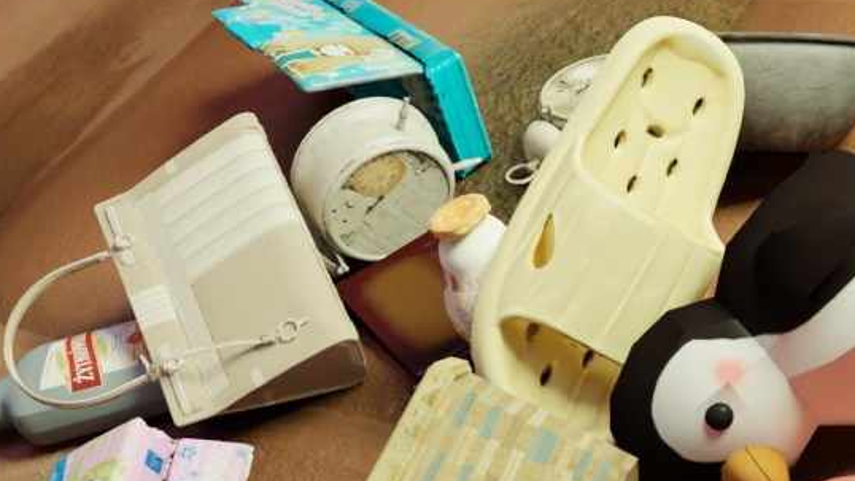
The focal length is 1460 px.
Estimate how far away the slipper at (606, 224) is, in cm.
77.9
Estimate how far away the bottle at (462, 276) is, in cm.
82.6
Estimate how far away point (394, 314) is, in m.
0.90
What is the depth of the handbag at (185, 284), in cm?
89.0
